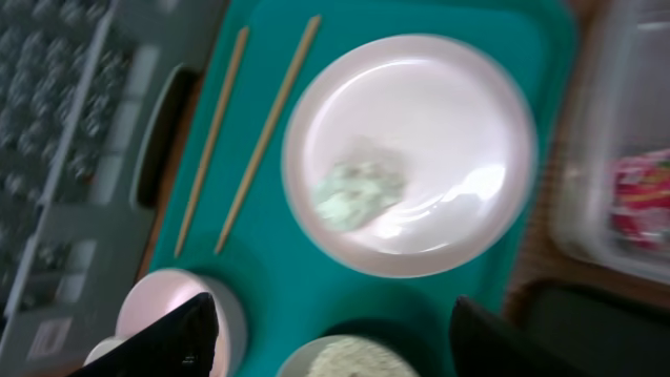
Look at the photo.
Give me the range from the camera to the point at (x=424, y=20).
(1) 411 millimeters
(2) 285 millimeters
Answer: 2
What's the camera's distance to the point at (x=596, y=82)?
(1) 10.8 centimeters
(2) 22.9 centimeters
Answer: 2
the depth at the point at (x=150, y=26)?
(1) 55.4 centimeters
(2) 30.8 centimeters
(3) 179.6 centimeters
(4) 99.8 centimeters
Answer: 2
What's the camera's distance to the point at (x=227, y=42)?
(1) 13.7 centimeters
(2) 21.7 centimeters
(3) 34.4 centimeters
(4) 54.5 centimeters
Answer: 3
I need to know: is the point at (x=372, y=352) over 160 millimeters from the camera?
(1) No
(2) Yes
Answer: 2
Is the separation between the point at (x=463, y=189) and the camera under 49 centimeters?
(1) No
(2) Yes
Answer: 2
